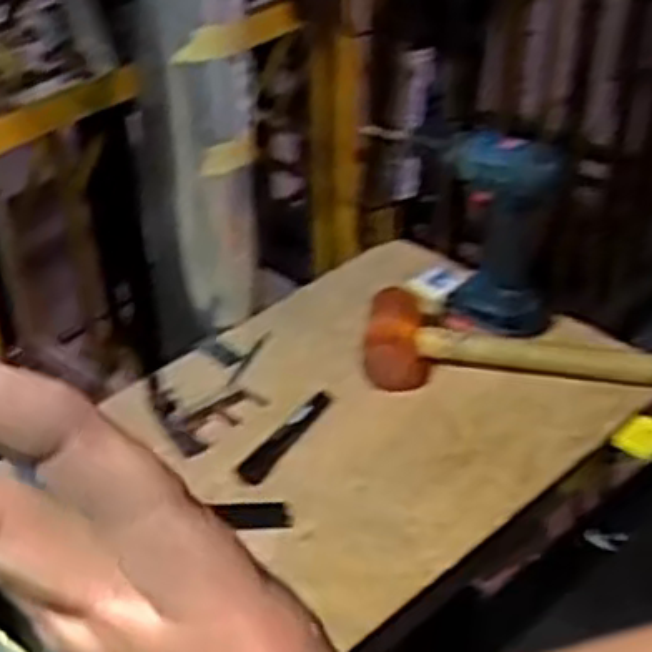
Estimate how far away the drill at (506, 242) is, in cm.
103.9
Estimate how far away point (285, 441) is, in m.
0.953
